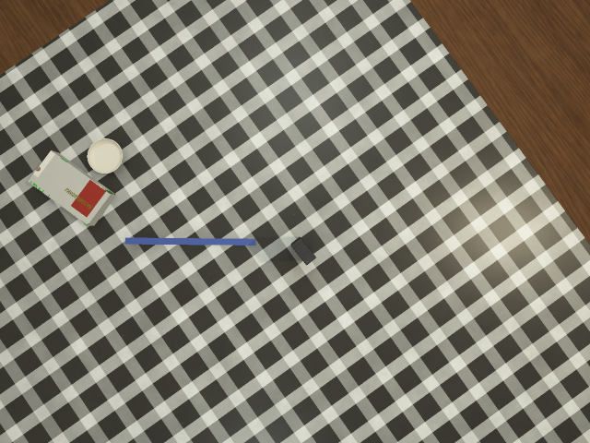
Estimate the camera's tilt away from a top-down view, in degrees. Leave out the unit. 2
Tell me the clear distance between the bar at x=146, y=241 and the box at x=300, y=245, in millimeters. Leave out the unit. 53
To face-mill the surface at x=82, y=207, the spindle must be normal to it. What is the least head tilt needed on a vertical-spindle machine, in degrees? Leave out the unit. 0
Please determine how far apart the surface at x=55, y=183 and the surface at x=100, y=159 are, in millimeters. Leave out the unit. 69
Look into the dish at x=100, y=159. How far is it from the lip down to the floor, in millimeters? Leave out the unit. 7
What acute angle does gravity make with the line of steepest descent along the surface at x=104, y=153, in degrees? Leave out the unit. 90
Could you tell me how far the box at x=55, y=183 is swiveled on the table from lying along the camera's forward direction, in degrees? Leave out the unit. 54
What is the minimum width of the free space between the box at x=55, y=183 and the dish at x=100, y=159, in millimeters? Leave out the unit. 12
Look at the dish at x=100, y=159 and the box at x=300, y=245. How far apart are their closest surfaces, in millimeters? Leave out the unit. 280
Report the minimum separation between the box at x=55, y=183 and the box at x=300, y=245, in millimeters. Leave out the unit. 273
